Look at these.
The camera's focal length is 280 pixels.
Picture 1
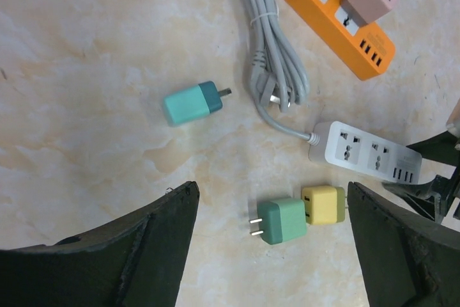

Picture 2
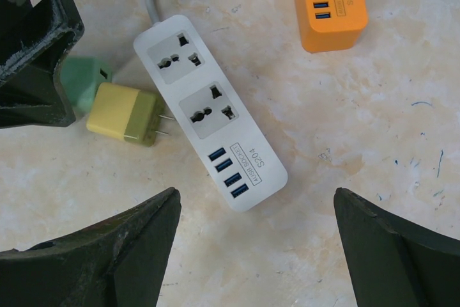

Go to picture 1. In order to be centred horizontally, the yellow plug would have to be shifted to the left.
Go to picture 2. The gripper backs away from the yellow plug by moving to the right.
